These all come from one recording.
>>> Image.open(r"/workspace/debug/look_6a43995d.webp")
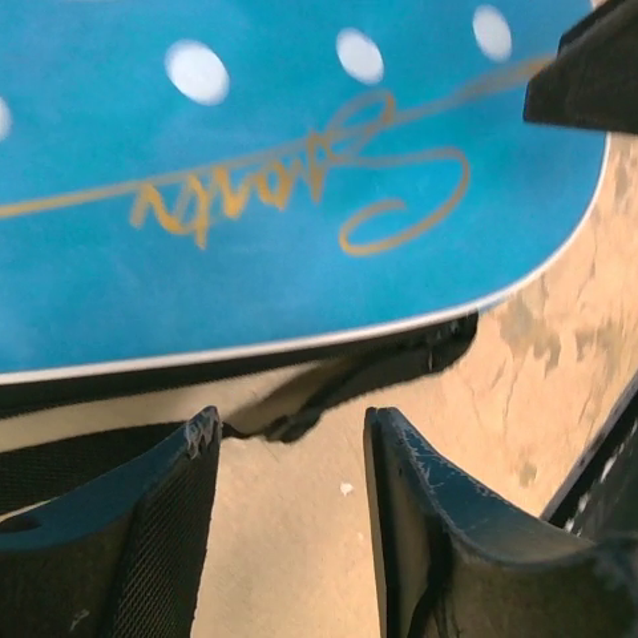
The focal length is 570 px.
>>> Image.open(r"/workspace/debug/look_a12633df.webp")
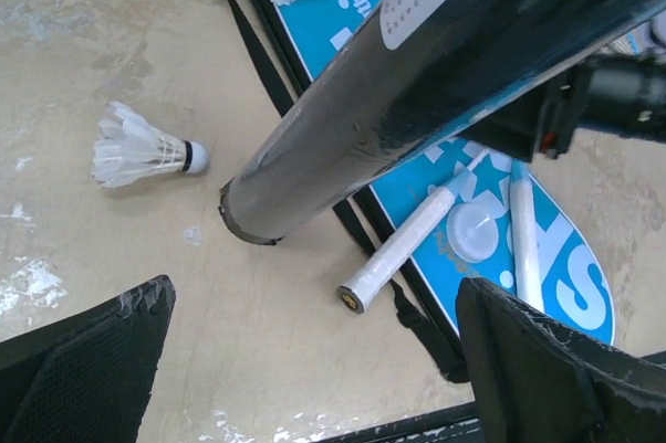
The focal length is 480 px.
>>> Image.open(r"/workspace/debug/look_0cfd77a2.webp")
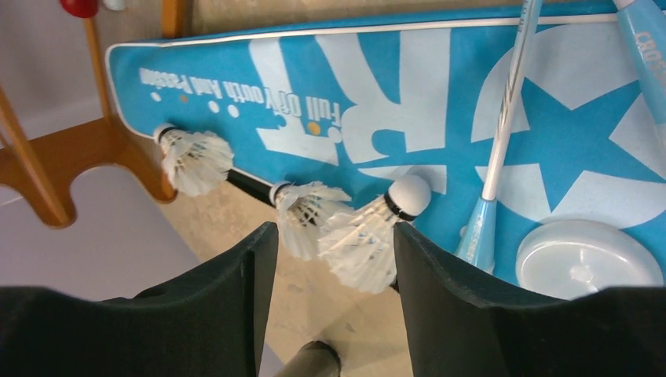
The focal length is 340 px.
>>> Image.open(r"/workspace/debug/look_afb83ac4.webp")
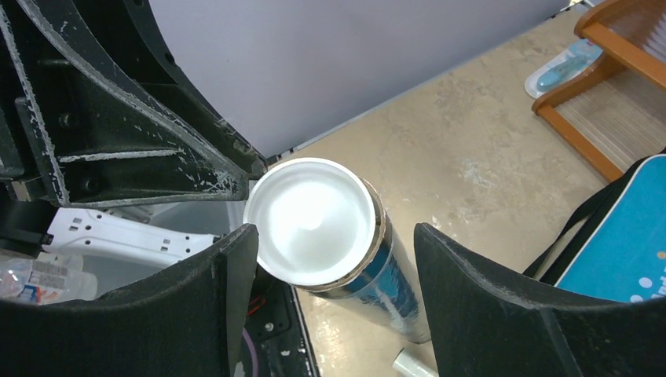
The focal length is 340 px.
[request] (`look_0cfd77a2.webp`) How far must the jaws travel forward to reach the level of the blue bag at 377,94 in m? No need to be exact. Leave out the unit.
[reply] 0.09
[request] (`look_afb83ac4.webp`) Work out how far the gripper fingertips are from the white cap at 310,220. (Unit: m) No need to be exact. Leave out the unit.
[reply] 0.03
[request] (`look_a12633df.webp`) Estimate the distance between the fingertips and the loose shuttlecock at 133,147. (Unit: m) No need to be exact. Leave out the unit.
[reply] 0.25
